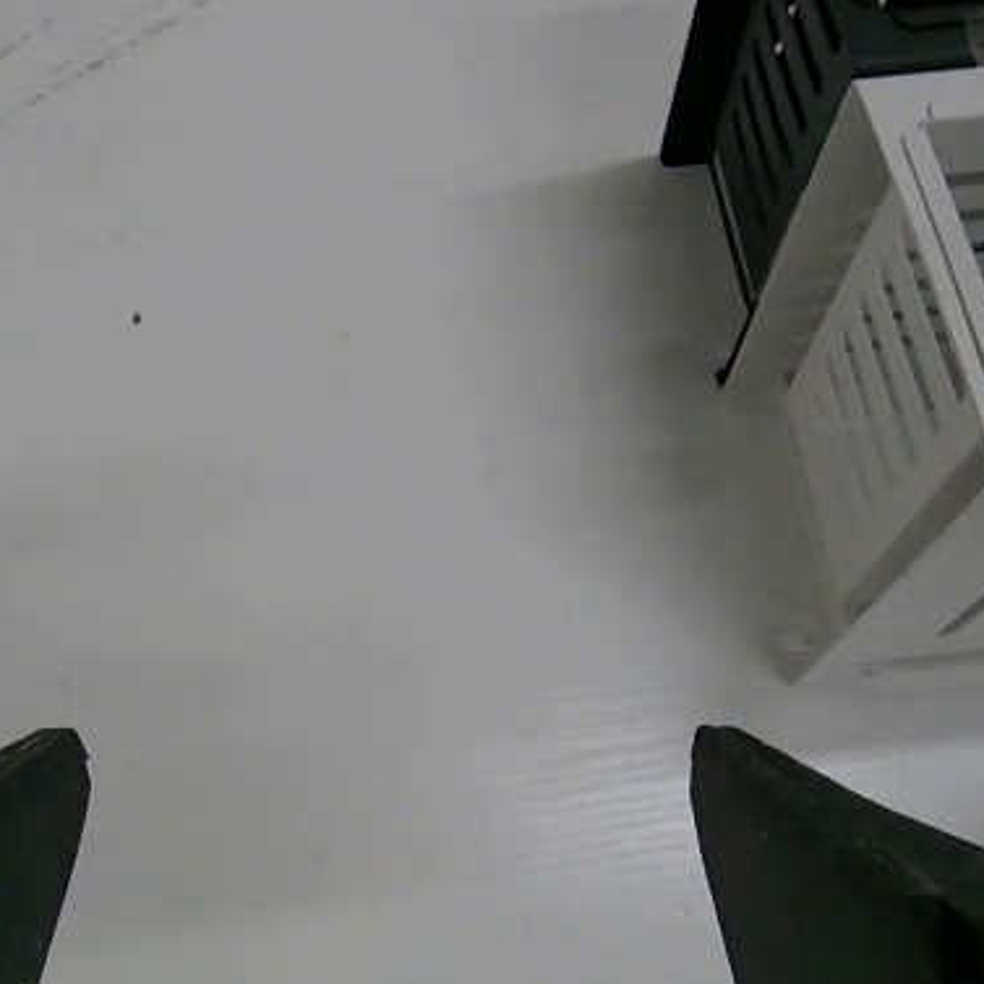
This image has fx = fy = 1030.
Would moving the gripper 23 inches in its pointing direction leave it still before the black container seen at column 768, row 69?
No
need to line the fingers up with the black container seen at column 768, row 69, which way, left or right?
right
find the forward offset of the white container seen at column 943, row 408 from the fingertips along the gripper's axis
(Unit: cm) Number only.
9.6
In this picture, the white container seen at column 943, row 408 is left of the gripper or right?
right
